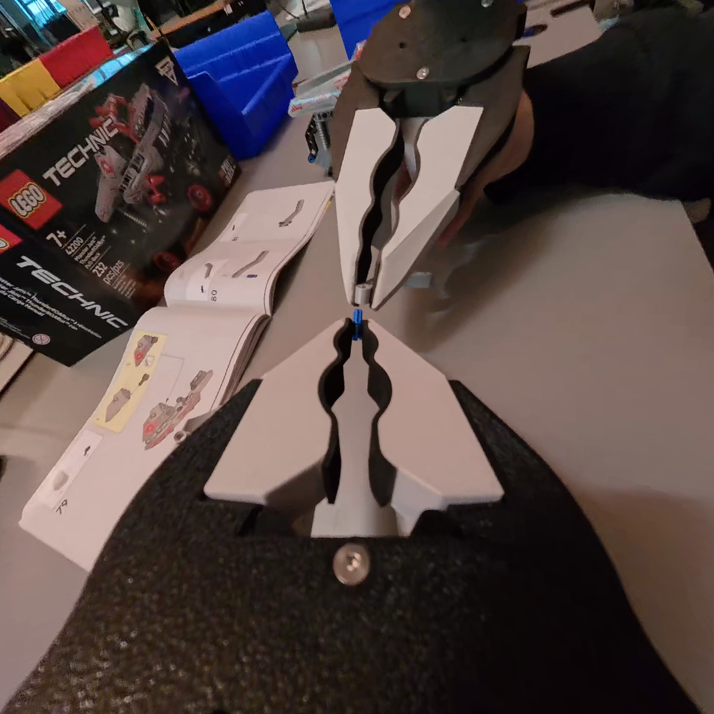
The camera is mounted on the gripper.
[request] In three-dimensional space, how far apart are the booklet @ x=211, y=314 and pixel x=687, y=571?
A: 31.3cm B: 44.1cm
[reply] A
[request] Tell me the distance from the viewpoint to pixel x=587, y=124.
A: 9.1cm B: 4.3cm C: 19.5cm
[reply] C
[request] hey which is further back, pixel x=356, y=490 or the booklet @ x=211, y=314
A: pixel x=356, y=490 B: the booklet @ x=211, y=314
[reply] B
